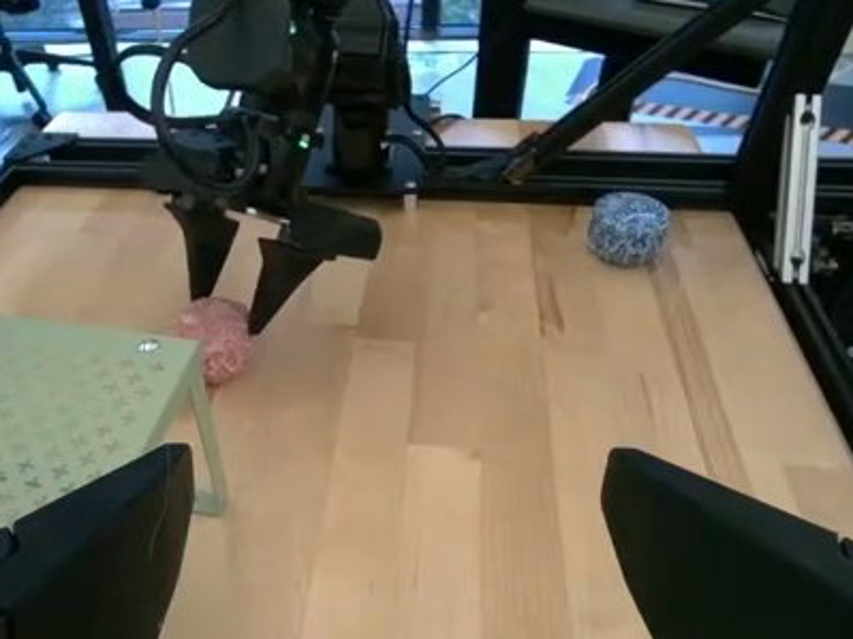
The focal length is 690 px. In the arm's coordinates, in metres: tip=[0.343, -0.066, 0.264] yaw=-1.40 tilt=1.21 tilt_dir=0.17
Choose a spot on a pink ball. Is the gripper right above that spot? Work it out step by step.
Pink ball: pixel (212, 323)
Spot straight below the gripper: below the image
Gap right in the image ≈ -0.100 m
Gap up in the image ≈ 0.327 m
Image right, in the arm's axes = (cos(yaw), sin(yaw)) = (cos(-1.40), sin(-1.40)) = (0.170, -0.985)
Image up, in the arm's axes = (-sin(yaw), cos(yaw)) = (0.985, 0.170)
Move = gap right × image right + gap up × image up = -0.100 × (0.170, -0.985) + 0.327 × (0.985, 0.170) = (0.305, 0.154) m
Target = tip + move = (0.343, -0.066) + (0.305, 0.154) = (0.648, 0.088) m
Length of the move = √(0.305² + 0.154²) = 0.342 m
Lined up (within 0.02 m)? 0.342 ≥ 0.02, so no
